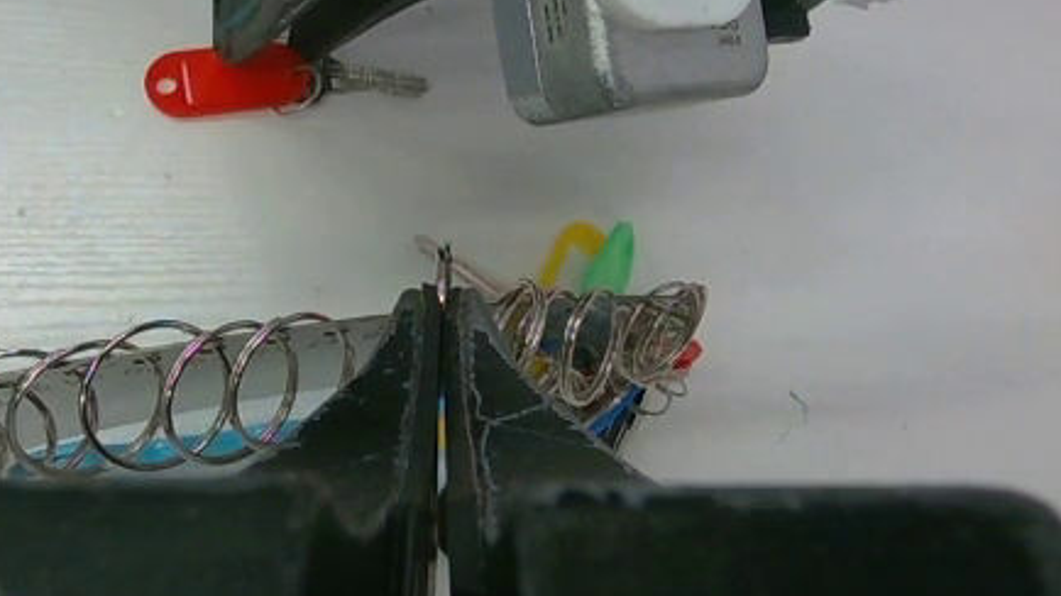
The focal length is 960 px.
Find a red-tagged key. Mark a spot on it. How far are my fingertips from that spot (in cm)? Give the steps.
Where the fingertips would meet: pixel (445, 306), depth: about 14.9 cm
Red-tagged key: pixel (194, 84), depth: about 28.2 cm
Forward = object depth - fingertip depth = 28.2 - 14.9 = 13.3 cm
Right of the fingertips: about -7.6 cm
Down from the fingertips: about -5.1 cm
Total distance = sqrt(forward^2 + right^2 + down^2) = sqrt(13.3^2 + (-7.6)^2 + (-5.1)^2) = 16.1 cm
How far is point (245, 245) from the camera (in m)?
0.277
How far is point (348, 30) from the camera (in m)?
0.272
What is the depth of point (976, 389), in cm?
33.2
